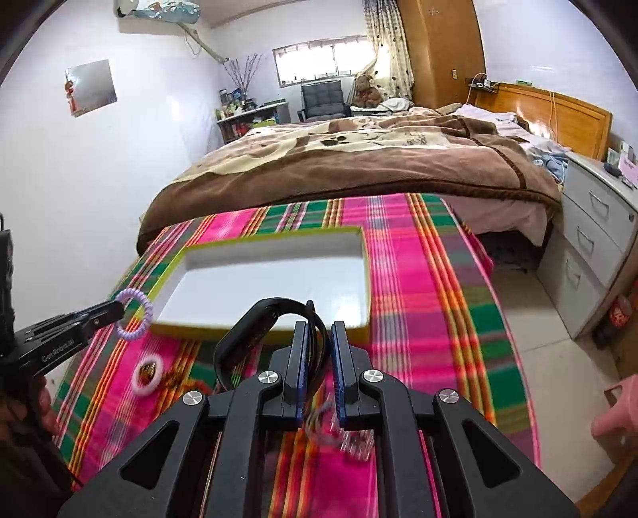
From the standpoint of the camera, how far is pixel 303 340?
0.340ft

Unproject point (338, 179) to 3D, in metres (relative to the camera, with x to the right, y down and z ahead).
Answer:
(0.066, -0.267, 0.714)

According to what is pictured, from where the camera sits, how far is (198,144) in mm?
1989

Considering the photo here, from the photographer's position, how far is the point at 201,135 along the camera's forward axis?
2.018m

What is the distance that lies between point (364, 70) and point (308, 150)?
2066 mm

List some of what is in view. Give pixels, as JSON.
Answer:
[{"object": "black band", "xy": [255, 323]}]

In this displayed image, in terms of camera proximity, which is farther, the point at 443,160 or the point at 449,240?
the point at 443,160

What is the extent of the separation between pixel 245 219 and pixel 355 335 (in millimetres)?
332

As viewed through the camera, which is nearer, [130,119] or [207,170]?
[207,170]

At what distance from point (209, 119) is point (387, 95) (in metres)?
1.970

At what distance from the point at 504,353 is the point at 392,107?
102.64 inches

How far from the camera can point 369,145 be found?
89.4 centimetres

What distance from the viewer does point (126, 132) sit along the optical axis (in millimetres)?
1131

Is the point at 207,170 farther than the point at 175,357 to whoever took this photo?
Yes

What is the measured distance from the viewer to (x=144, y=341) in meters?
0.254

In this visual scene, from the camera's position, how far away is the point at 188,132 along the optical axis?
181.4 cm

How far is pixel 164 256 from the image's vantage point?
411 millimetres

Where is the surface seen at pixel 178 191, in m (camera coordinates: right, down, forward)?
(-0.535, -0.297, 0.809)
